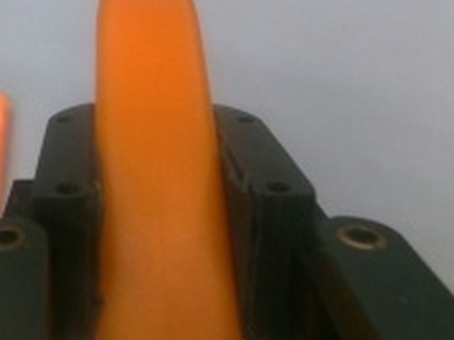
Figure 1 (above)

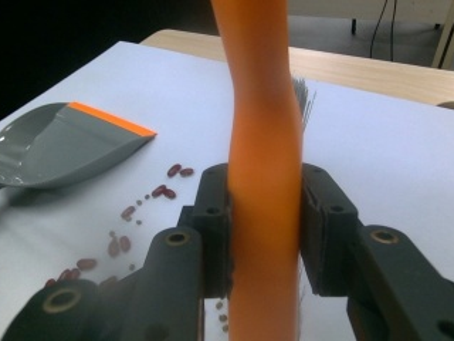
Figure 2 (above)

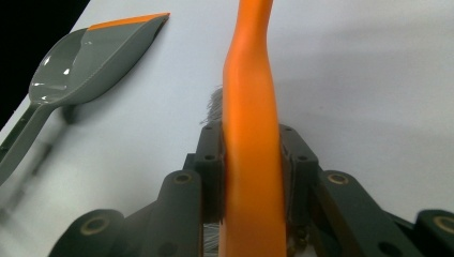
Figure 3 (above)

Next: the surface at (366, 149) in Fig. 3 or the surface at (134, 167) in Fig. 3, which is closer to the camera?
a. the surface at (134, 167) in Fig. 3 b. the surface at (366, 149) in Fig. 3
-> b.
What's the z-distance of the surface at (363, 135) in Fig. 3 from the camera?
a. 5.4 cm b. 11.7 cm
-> b.
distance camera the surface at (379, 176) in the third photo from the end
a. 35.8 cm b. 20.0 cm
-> b.
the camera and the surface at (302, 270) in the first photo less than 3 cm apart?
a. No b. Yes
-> a.
